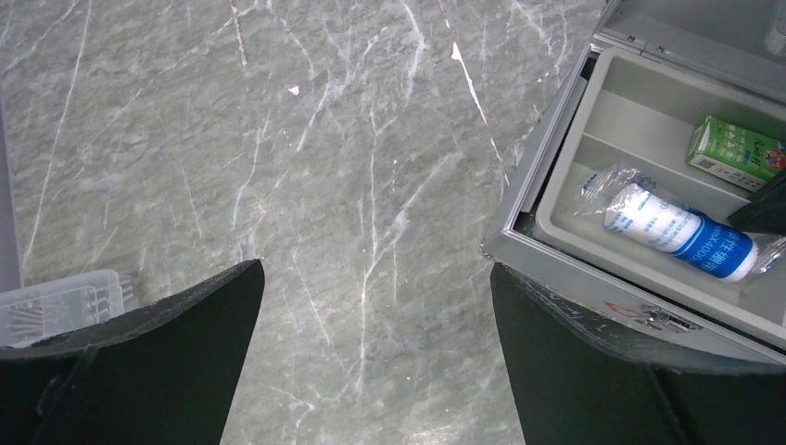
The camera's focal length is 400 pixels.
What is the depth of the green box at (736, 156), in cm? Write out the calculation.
True size ≈ 3.6 cm
Opposite edges: (728, 180), (747, 130)
Size in the image = √((747 - 728)² + (180 - 130)²) = 53 px
Distance from the camera = focal length × true size / size in the image = 400 × 3.6 / 53 = 27.2 cm
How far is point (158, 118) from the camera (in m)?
0.434
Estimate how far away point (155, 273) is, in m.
0.402
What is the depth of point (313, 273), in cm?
39.2
